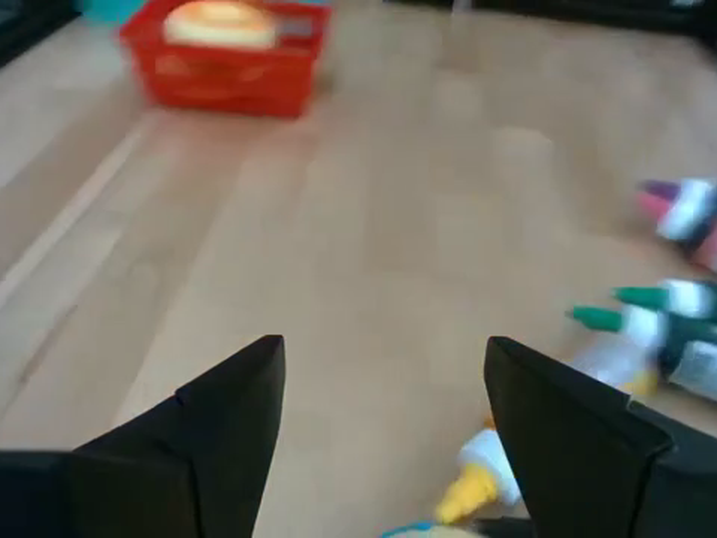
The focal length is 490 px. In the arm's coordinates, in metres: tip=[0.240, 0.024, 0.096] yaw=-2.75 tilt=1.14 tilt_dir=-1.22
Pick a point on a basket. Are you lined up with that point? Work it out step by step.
Basket: pixel (256, 82)
Where the gripper would land if lowered straight down: (339, 529)
Gap right in the image ≈ -0.067 m
Gap up in the image ≈ 0.305 m
Image right, in the arm's axes = (cos(yaw), sin(yaw)) = (cos(-2.75), sin(-2.75)) = (-0.924, -0.382)
Image up, in the arm's axes = (-sin(yaw), cos(yaw)) = (0.382, -0.924)
Move = gap right × image right + gap up × image up = -0.067 × (-0.924, -0.382) + 0.305 × (0.382, -0.924) = (0.178, -0.256) m
Goal = tip + move = (0.240, 0.024) + (0.178, -0.256) = (0.418, -0.232) m
Distance to move = √(0.178² + (-0.256)²) = 0.312 m
Lined up (within 0.02 m)? 0.312 ≥ 0.02, so no
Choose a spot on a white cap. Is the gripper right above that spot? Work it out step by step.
White cap: pixel (687, 211)
Where the gripper would land if lowered straight down: (339, 529)
Gap right in the image ≈ 0.224 m
Gap up in the image ≈ 0.184 m
Image right, in the arm's axes = (cos(yaw), sin(yaw)) = (cos(-2.75), sin(-2.75)) = (-0.924, -0.382)
Image up, in the arm's axes = (-sin(yaw), cos(yaw)) = (0.382, -0.924)
Move = gap right × image right + gap up × image up = 0.224 × (-0.924, -0.382) + 0.184 × (0.382, -0.924) = (-0.137, -0.256) m
Goal = tip + move = (0.240, 0.024) + (-0.137, -0.256) = (0.103, -0.232) m
Distance to move = √((-0.137)² + (-0.256)²) = 0.290 m
Lined up (within 0.02 m)? 0.290 ≥ 0.02, so no
